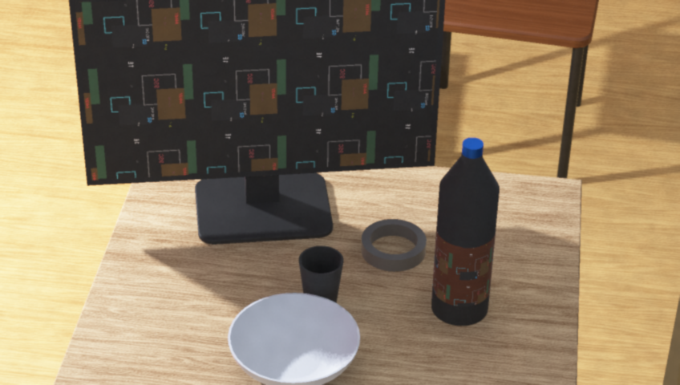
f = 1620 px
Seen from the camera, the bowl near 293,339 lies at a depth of 8 feet.
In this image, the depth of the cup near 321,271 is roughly 8 feet.
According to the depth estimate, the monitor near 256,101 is 8 feet from the camera.
